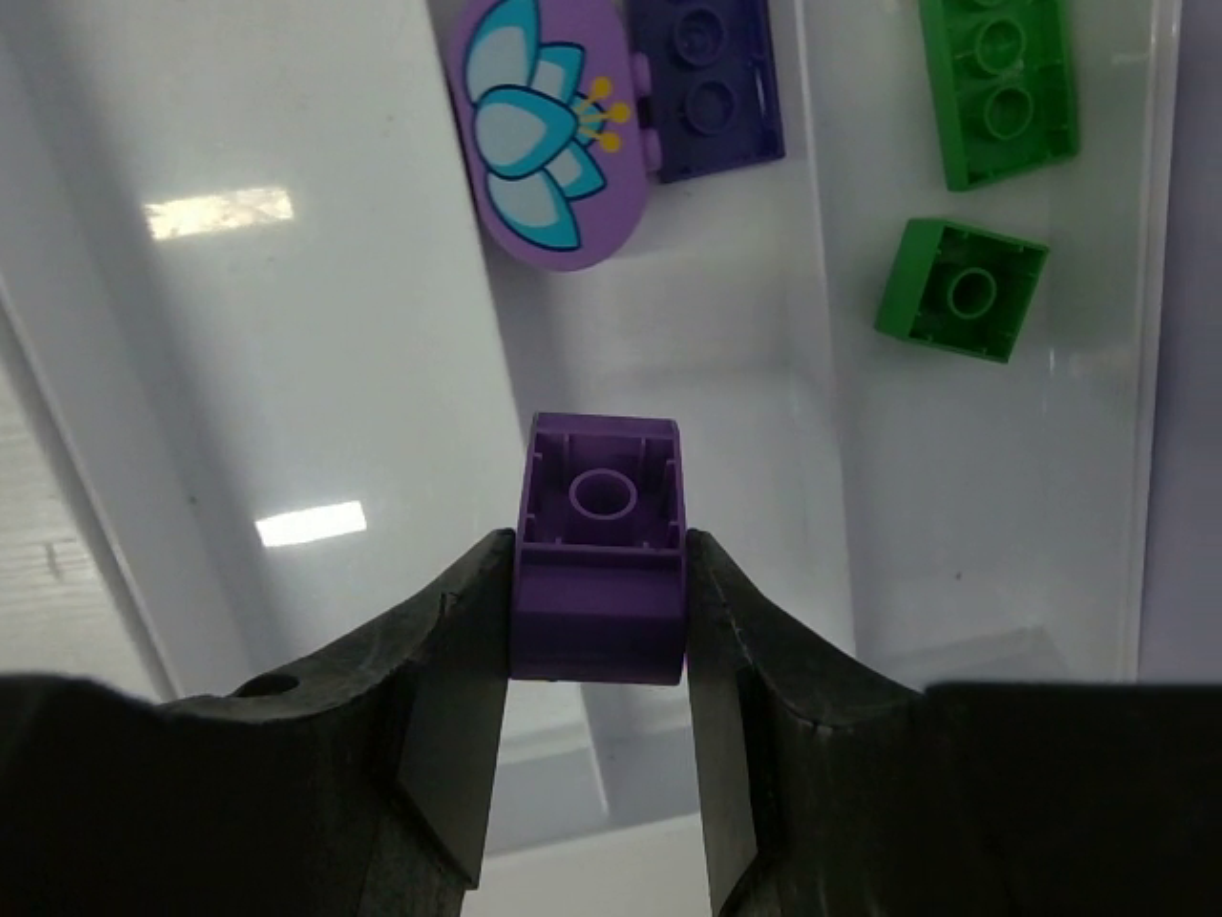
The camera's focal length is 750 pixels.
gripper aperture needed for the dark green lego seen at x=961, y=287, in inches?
1.4 in.
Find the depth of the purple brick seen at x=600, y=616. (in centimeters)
13.0 cm.
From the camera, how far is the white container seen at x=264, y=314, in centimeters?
20.6 cm.
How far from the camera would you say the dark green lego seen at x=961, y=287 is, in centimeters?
20.6 cm.
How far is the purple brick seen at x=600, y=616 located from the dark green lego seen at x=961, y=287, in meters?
0.144 m.
